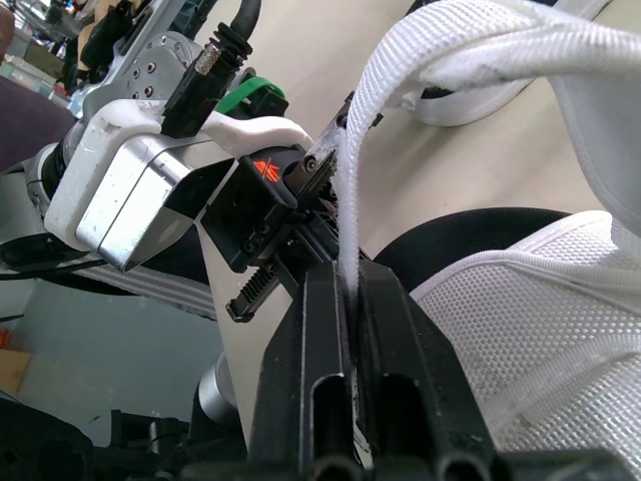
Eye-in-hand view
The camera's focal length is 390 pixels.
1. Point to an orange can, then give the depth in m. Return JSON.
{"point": null, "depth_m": null}
